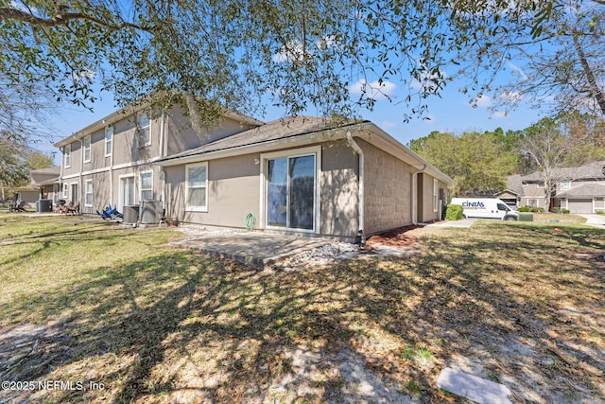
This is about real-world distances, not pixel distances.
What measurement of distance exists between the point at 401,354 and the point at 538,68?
20.4 feet

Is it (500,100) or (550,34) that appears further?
(500,100)

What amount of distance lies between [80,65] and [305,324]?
5.47 meters

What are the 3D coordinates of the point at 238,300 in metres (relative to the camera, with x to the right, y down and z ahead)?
(-0.81, 1.24, 3.33)

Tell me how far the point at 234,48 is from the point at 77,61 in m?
2.61

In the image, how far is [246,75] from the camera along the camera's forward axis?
4.95 m

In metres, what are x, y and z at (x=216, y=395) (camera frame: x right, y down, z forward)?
(-0.58, 1.30, 1.77)

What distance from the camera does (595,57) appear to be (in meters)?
4.74

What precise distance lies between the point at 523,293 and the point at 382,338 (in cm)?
240

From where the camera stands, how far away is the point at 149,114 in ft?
19.8

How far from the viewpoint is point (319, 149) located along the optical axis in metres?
7.09

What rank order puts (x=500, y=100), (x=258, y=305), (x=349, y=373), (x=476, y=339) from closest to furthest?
(x=349, y=373), (x=476, y=339), (x=258, y=305), (x=500, y=100)

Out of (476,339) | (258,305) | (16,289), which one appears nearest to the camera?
(476,339)

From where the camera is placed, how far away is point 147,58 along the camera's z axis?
4.66 metres

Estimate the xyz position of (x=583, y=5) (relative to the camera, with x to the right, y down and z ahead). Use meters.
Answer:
(4.80, -3.36, 4.49)

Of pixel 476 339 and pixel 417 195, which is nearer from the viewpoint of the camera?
pixel 476 339

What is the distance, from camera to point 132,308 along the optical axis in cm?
307

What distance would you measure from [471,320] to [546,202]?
4036 cm

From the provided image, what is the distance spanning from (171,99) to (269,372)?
4.97m

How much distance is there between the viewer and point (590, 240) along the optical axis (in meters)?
7.32

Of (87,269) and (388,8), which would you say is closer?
(388,8)

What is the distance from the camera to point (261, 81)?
191 inches

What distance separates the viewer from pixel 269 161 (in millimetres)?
8234
